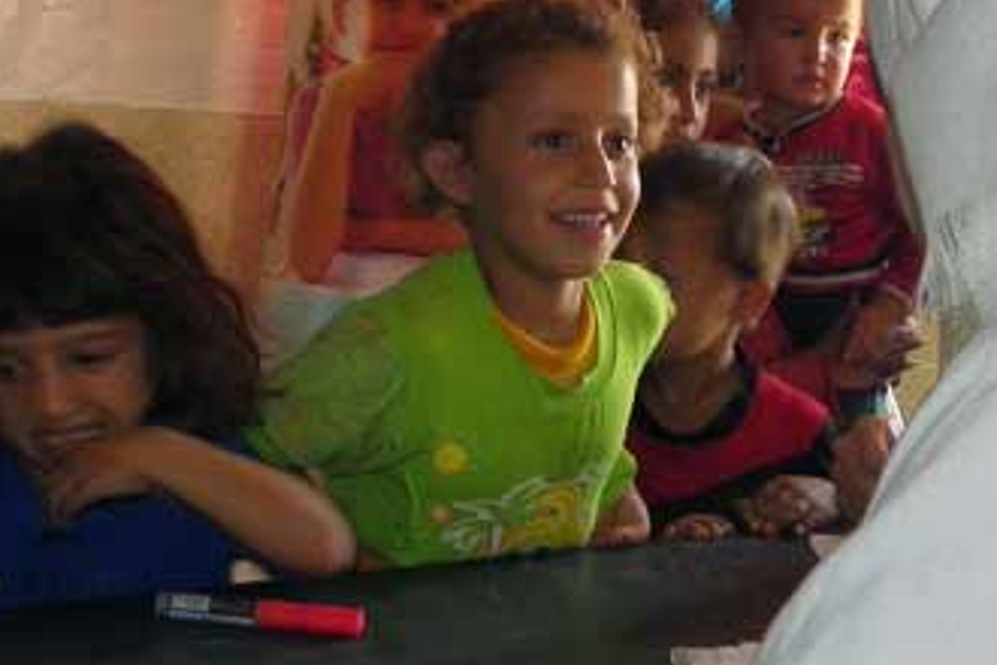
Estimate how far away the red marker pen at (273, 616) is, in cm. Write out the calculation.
Opposite edges: (154, 602), (367, 625)
Real size across the view ≈ 14.8 cm
Size in pixels = √((367 - 154)² + (625 - 602)²) = 214 px
Focal length ≈ 1810 px
Distance = focal length × real size / size in pixels = 1810 × 14.8 / 214 = 125.2 cm
